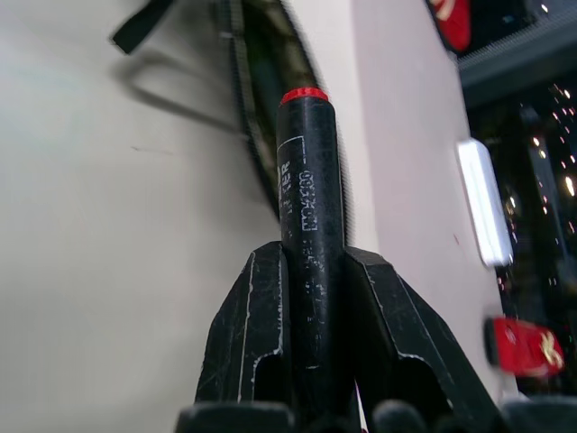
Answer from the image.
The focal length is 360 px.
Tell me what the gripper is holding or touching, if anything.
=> It is holding a black marker with a red end.
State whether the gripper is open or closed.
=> Closed around an object.
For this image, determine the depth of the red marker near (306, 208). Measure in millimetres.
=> 92
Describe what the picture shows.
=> A black gripper holds a black marker with a red end above a pale surface, with a dark zippered pouch behind it and blurry red and white objects off to the right.
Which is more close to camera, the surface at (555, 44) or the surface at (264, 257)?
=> surface at (264, 257)
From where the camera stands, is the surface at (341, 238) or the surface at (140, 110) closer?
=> surface at (341, 238)
